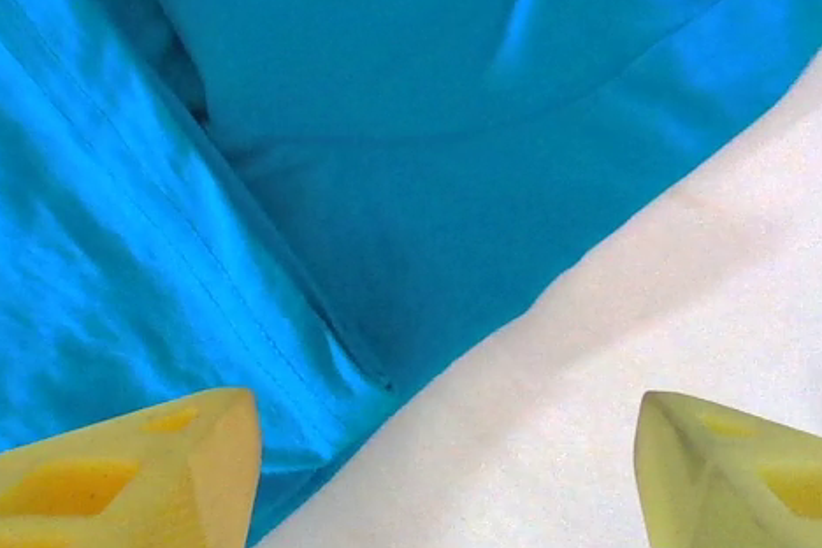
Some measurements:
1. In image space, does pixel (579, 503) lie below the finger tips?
Yes.
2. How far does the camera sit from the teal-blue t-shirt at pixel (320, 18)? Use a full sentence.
The distance from the camera to the teal-blue t-shirt at pixel (320, 18) comes out to 18.7 cm.
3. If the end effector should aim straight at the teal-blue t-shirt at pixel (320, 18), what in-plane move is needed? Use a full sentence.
To center the teal-blue t-shirt at pixel (320, 18) on the tool axis, the gripper moves 3.5 cm to the left and 2.7 cm up.
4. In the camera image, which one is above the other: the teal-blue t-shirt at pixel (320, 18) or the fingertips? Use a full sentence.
In the camera image, the teal-blue t-shirt at pixel (320, 18) is above the fingertips.
